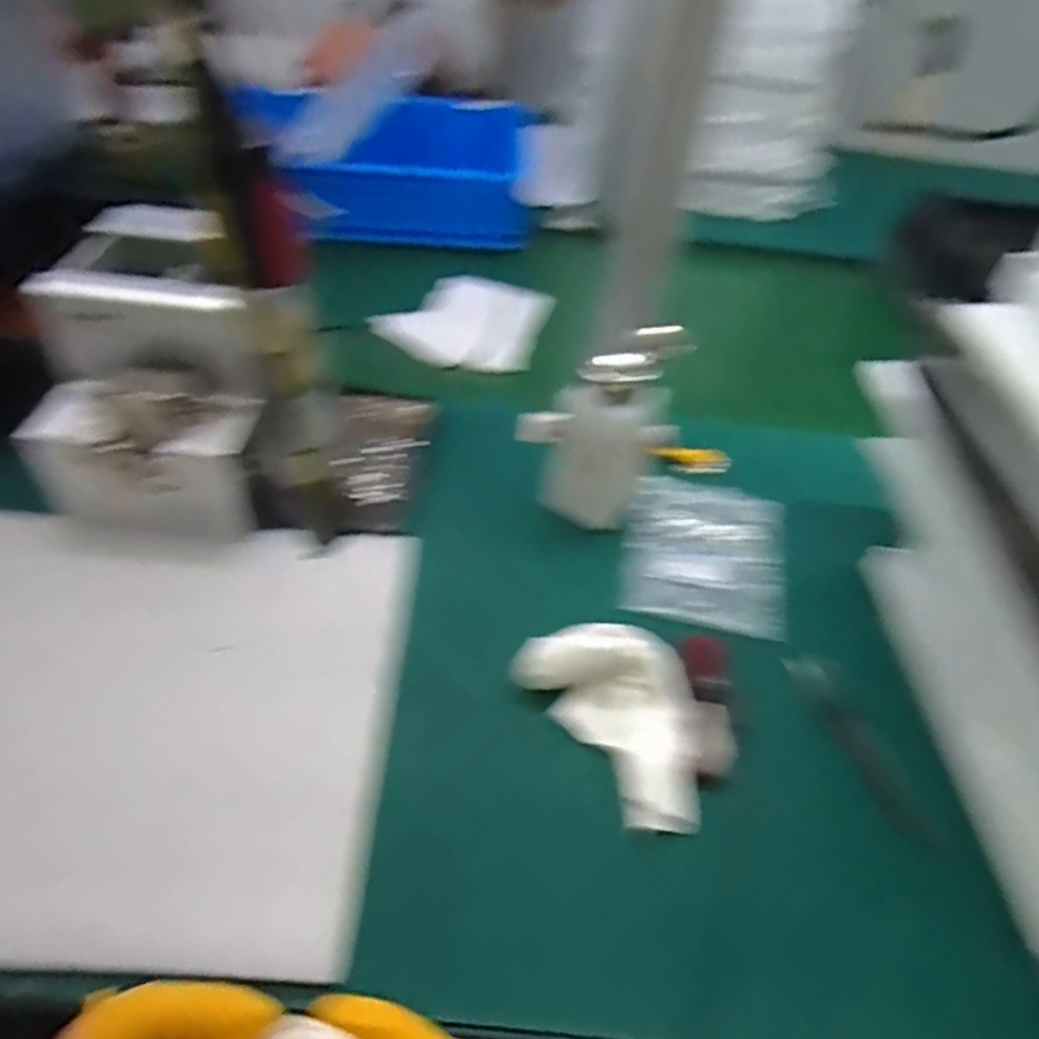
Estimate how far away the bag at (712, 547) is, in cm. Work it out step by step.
Endpoints: (621, 560), (783, 560)
Actual size ≈ 11.6 cm
Size in the image = 783 − 621 = 162 px
Focal length ≈ 750 px
Distance from the camera = focal length × actual size ÷ size in the image = 750 × 11.6 ÷ 162 = 53.7 cm
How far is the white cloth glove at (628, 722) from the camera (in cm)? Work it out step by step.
Endpoints: (540, 636), (694, 834)
Actual size ≈ 14.2 cm
Size in the image = √((694 − 540)² + (834 − 636)²) = 251 px
Distance from the camera = focal length × actual size ÷ size in the image = 750 × 14.2 ÷ 251 = 42.4 cm
